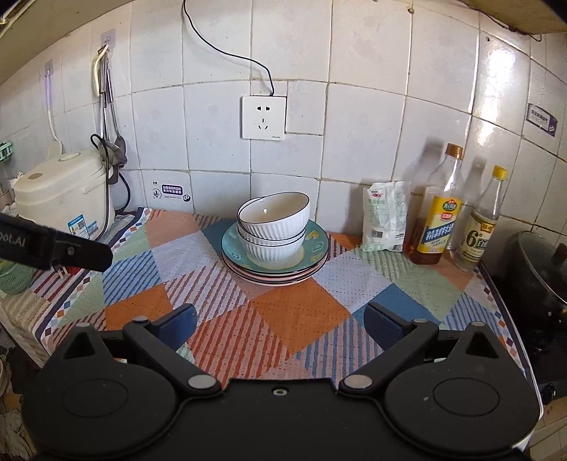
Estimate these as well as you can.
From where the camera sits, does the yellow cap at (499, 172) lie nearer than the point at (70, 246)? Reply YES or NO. NO.
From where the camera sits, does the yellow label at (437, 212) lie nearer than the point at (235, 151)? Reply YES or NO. YES.
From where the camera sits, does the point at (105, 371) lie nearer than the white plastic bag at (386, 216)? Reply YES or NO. YES.
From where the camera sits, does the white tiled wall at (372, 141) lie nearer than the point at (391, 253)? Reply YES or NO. YES.
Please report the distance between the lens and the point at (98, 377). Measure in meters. 0.049 m.
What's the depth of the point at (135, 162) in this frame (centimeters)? 58.2 cm.
